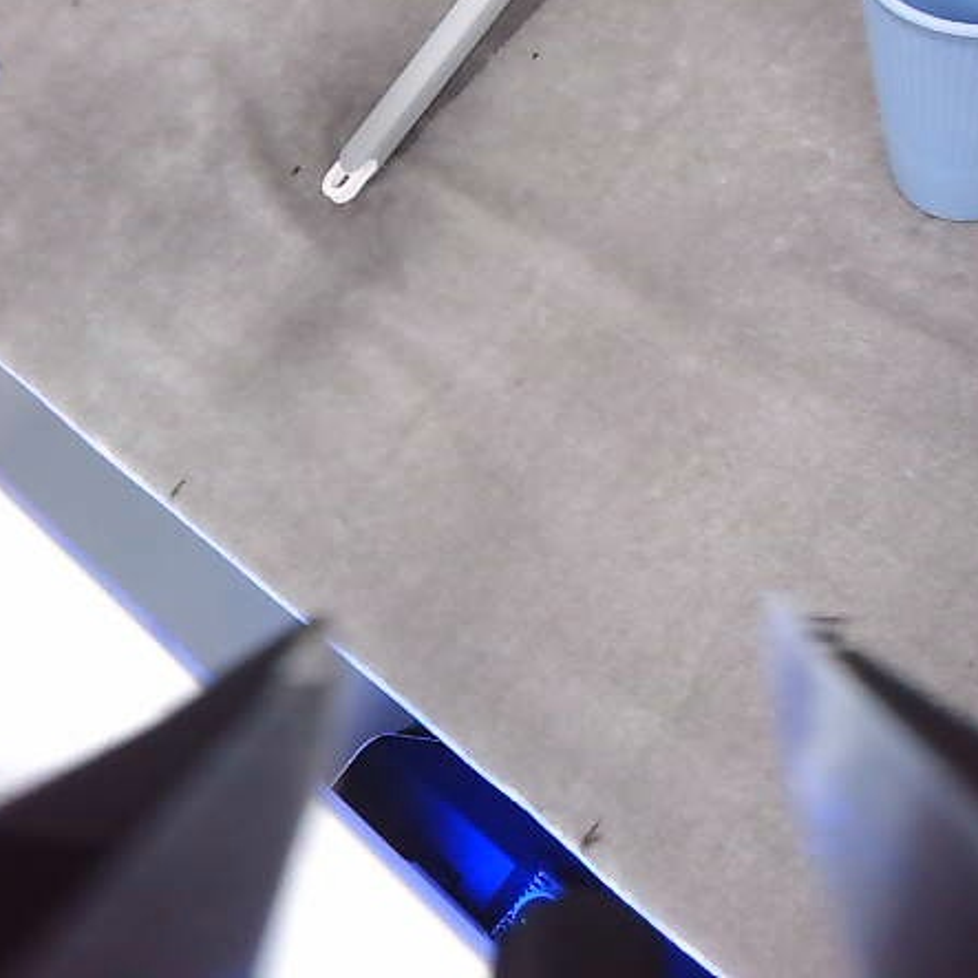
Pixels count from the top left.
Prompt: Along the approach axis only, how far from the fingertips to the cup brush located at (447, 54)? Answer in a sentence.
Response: For the fingertips to be even with the cup brush located at (447, 54), the arm must advance 37.2 centimetres.

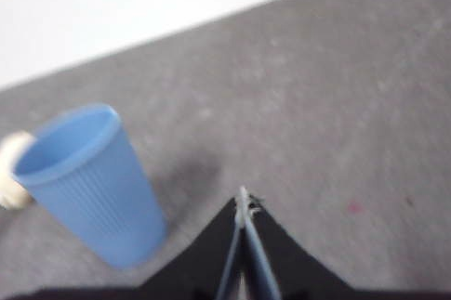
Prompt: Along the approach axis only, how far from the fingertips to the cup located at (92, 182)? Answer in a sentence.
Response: For the fingertips to be even with the cup located at (92, 182), the arm must advance 13.4 centimetres.

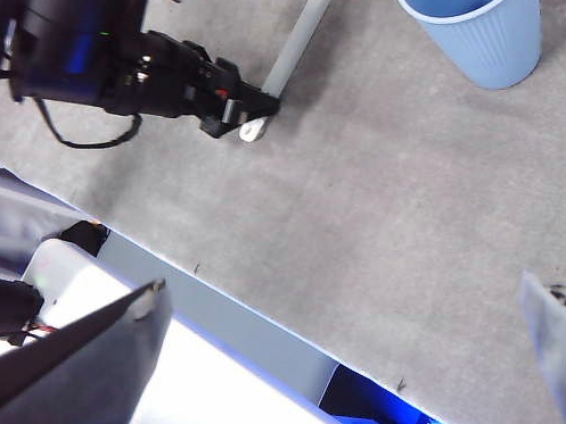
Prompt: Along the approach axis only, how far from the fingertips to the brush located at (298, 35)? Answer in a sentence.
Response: For the fingertips to be even with the brush located at (298, 35), the arm must advance 38.9 centimetres.

